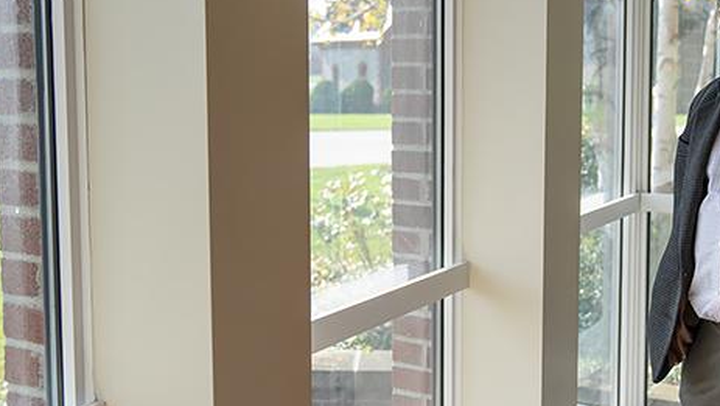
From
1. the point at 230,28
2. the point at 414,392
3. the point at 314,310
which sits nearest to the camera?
the point at 230,28

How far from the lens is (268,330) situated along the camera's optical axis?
5.54 ft

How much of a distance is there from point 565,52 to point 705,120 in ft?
1.34

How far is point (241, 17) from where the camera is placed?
1.58m

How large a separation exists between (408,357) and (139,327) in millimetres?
1160

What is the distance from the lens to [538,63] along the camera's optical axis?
8.91 ft

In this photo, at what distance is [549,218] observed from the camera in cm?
282

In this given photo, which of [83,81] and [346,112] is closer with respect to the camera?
[83,81]

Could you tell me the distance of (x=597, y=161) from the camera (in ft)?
13.4

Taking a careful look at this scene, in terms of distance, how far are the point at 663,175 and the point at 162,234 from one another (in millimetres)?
3354

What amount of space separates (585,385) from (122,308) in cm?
275

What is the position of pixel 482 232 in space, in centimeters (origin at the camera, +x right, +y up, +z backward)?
(33, -8, -285)

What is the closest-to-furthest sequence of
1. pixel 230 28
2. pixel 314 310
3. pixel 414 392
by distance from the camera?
pixel 230 28, pixel 314 310, pixel 414 392

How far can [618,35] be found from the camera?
4270 millimetres

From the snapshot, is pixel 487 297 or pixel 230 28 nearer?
pixel 230 28

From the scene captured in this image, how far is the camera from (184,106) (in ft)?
5.05

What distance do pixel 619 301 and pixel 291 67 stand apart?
309cm

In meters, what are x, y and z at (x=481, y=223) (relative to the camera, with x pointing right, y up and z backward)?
(0.32, -0.05, -2.85)

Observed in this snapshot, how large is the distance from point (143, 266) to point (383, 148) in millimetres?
998

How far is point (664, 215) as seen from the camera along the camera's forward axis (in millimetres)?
4557

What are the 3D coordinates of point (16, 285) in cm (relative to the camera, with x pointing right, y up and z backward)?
(-50, -12, -159)

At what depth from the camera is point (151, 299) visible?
1.61 m
